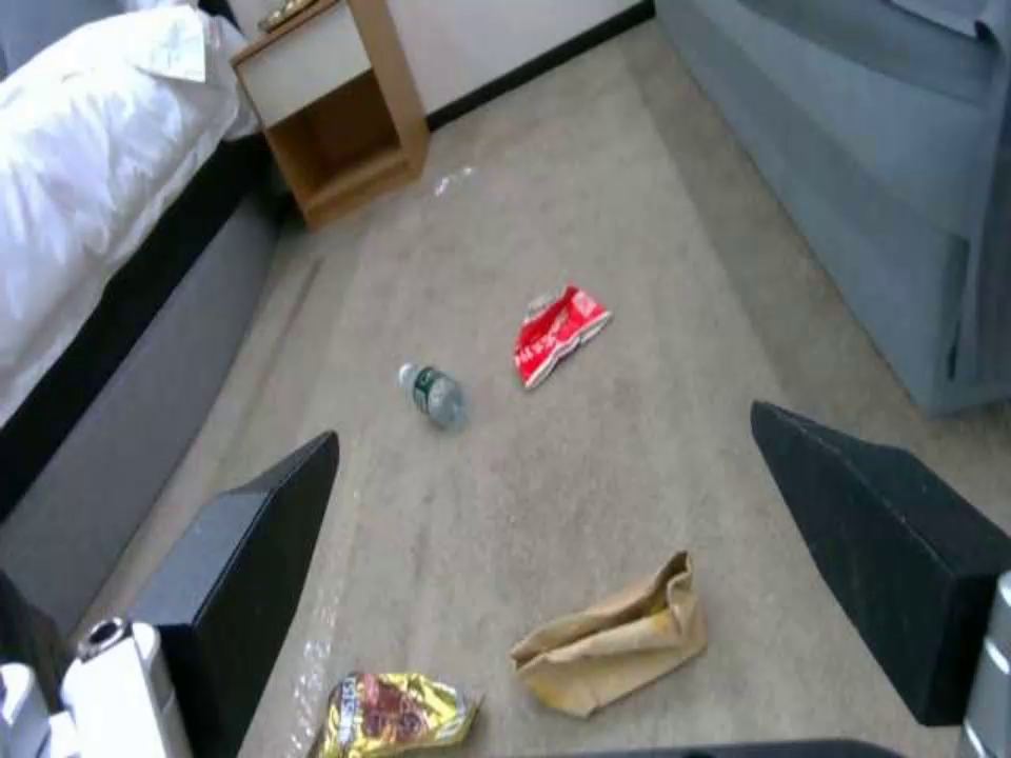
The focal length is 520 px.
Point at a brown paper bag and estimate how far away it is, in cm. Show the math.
Position in the image: (598, 654)
Edges: (531, 689), (697, 599)
Size in the image = sqrt((697 - 531)^2 + (689 - 599)^2) = 189 px
True size ≈ 16.6 cm
Distance from the camera = focal length * true size / size in the image = 520 * 16.6 / 189 = 45.7 cm
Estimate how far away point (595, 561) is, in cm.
58.2
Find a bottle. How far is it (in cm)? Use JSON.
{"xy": [437, 393], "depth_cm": 79.2}
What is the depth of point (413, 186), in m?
1.603
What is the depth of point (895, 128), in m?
0.440
